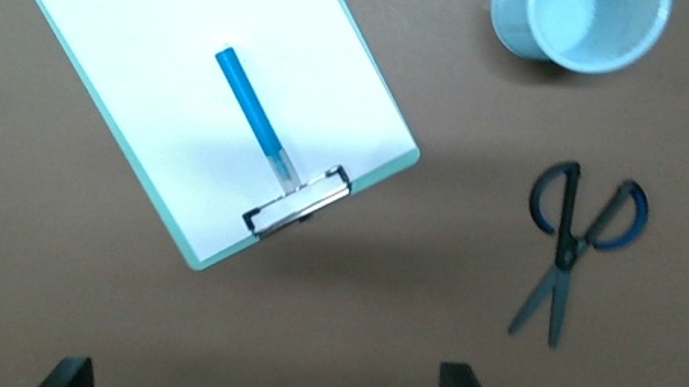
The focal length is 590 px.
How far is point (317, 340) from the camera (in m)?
0.524
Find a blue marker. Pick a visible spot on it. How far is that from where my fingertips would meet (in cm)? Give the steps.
Where the fingertips would meet: at (271, 377), depth ≈ 16.4 cm
Blue marker: at (226, 58), depth ≈ 46.7 cm
Ahead = object depth − fingertip depth = 46.7 − 16.4 = 30.3 cm
Right of the fingertips ≈ -5.5 cm
Down from the fingertips ≈ -14.3 cm
Straight-line distance = √(ahead² + right² + down²) = √(30.3² + (-5.5)² + (-14.3)²) = 34.0 cm
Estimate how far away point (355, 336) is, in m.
0.521
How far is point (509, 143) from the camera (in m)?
0.484
